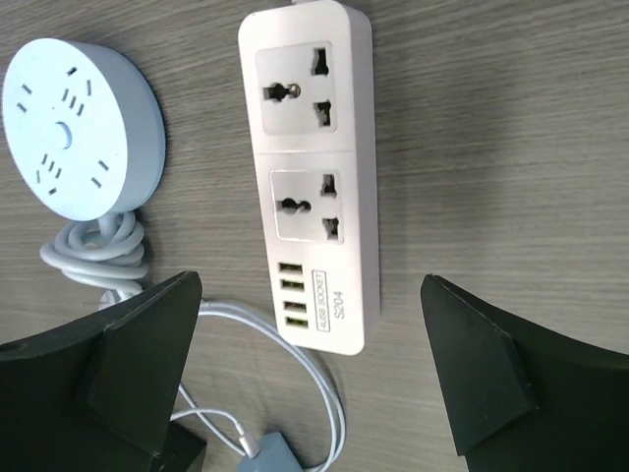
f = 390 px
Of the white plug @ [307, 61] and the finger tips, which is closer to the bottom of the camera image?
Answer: the finger tips
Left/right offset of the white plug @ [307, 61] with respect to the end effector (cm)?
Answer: 0.1 to the left
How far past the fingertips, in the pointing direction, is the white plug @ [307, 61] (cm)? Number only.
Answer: 6.8
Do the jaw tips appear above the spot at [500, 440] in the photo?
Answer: yes
